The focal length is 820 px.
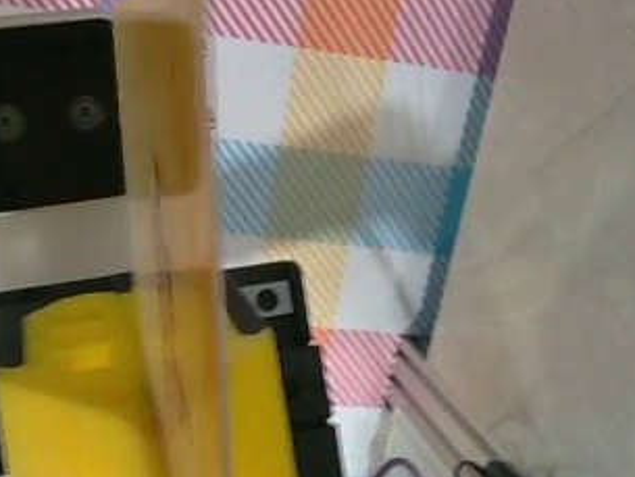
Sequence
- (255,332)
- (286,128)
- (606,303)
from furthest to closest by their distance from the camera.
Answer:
(286,128), (606,303), (255,332)

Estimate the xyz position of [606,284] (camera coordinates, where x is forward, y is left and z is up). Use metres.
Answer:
(0.556, -0.186, -0.031)

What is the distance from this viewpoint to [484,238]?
71.2 centimetres

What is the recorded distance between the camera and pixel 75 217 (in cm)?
19.1

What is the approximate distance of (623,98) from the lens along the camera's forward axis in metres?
0.568

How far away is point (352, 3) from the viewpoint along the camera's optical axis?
754 mm

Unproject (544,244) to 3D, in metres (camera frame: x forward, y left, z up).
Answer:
(0.628, -0.165, -0.006)

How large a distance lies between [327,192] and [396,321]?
0.160m

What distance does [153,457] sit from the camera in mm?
119

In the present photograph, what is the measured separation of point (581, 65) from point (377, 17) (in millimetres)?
214

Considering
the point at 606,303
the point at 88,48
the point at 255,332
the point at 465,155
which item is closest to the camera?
the point at 255,332

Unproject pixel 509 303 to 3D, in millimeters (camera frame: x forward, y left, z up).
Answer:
(664, -149, -52)

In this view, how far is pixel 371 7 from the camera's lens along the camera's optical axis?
0.760m

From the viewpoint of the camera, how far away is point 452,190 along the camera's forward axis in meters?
0.832

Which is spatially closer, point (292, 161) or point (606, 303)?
point (606, 303)

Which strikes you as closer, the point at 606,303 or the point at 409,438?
the point at 606,303

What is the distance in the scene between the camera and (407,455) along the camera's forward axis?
803 mm

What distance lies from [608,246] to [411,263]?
0.300 metres

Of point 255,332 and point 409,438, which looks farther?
point 409,438

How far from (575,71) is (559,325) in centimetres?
18.2

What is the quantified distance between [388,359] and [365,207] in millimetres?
169

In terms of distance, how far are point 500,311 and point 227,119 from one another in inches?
11.47

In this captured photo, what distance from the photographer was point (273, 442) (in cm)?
14.1
